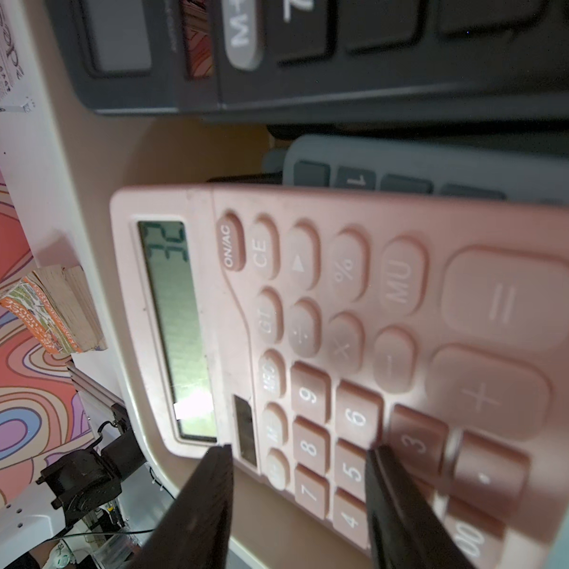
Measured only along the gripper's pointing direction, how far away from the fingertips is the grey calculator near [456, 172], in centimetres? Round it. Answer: About 2 centimetres
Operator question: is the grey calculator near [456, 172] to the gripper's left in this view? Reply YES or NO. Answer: NO
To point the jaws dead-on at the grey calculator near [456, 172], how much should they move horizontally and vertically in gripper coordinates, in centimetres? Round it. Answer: Right 4 centimetres, then up 8 centimetres
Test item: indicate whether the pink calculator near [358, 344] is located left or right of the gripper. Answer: Right
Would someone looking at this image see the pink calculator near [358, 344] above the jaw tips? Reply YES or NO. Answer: YES
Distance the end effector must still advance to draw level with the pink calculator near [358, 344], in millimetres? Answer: About 13 millimetres
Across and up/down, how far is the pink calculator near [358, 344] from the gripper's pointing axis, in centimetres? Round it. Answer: Right 1 centimetre, then up 3 centimetres
